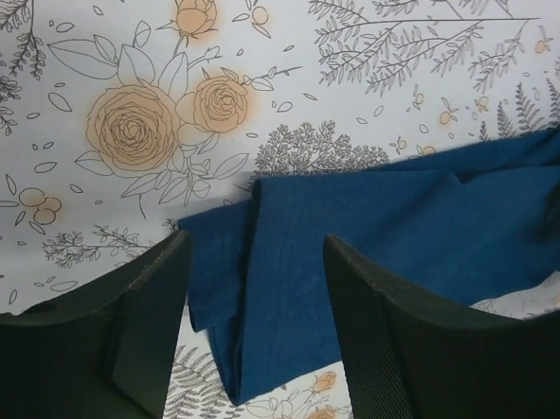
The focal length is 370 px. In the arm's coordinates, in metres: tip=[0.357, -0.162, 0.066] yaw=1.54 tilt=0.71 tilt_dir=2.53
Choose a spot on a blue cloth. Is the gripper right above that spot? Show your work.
Blue cloth: at (451, 220)
Where the gripper would land: (222, 211)
Gap right in the image ~ 0.144 m
Gap up in the image ~ -0.023 m
Image right, in the arm's axes = (cos(yaw), sin(yaw)) = (cos(1.54), sin(1.54)) = (0.031, 1.000)
Image up, in the arm's axes = (-sin(yaw), cos(yaw)) = (-1.000, 0.031)
Move = gap right * image right + gap up * image up = 0.144 * (0.031, 1.000) + (-0.023) * (-1.000, 0.031) = (0.027, 0.143) m
Goal = tip + move = (0.357, -0.162) + (0.027, 0.143) = (0.384, -0.019) m
Distance to move = sqrt(0.027**2 + 0.143**2) = 0.146 m
Lined up (within 0.02 m)? 0.146 >= 0.02, so no
